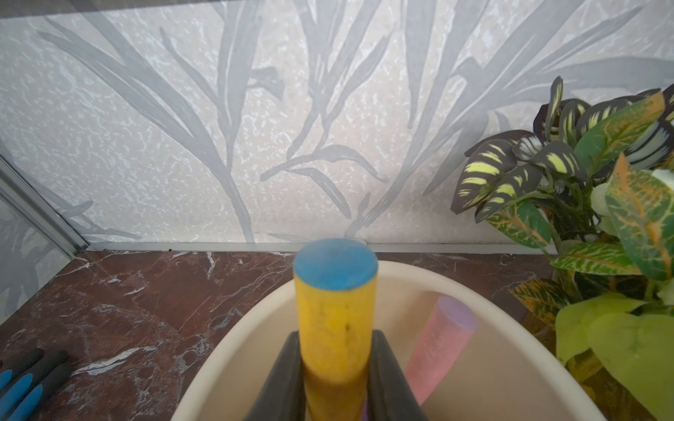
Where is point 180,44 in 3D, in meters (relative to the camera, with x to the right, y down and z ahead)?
(-0.194, -0.192, 0.295)

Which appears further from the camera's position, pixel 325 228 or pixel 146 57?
pixel 325 228

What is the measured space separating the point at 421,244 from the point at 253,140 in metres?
0.335

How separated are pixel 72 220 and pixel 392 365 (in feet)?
2.301

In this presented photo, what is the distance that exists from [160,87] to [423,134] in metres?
0.376

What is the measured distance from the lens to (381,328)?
201 mm

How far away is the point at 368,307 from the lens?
2.63 inches

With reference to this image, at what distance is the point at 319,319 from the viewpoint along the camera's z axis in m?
0.065

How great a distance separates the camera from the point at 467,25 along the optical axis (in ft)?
0.878

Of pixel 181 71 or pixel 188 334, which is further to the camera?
pixel 188 334

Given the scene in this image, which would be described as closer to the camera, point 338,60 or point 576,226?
point 576,226

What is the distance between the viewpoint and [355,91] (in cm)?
31.5

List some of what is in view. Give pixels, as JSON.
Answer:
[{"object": "pink-handled scoop", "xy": [437, 347]}]

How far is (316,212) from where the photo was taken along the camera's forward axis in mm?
438

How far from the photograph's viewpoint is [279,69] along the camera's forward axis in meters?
0.305

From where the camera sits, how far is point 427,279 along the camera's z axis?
173mm

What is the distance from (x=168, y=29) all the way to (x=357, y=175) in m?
0.302

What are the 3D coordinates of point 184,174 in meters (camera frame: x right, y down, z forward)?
(-0.261, -0.055, 0.409)
